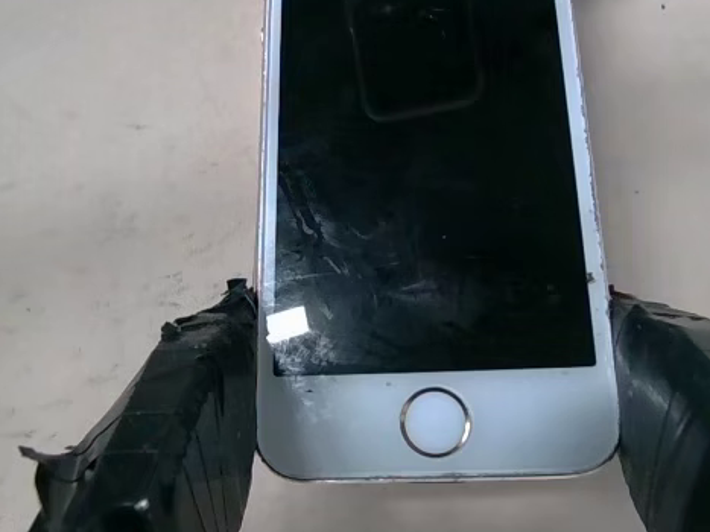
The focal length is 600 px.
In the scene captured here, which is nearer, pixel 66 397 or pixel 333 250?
pixel 333 250

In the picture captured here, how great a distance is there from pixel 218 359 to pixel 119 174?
0.234 feet

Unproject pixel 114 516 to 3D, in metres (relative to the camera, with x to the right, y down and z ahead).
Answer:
(-0.023, 0.024, 0.058)

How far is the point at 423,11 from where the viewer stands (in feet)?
0.345

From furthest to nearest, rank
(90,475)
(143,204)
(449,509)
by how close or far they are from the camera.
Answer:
(143,204)
(449,509)
(90,475)

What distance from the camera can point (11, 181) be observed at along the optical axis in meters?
0.135

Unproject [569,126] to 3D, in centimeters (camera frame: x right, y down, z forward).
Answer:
(3.5, -2.3, 9.8)

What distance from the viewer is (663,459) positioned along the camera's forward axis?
0.239ft

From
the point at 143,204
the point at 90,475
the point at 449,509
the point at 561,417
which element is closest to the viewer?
the point at 90,475

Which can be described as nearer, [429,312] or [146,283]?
[429,312]

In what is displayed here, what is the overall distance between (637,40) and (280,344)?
0.100m

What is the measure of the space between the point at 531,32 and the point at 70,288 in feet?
0.342

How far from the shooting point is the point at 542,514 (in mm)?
106

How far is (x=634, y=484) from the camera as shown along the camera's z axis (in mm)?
83

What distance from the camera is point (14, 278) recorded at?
13.0 cm

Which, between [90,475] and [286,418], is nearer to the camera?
[90,475]

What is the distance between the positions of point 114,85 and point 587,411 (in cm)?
12.0

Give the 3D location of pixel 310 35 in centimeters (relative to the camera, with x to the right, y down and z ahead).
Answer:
(-0.8, -4.1, 10.8)

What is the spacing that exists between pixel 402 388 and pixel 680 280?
64 millimetres

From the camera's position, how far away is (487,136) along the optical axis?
99 mm

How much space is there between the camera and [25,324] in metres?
0.127

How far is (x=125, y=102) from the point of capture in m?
0.137

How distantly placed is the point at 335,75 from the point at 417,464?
0.217 feet
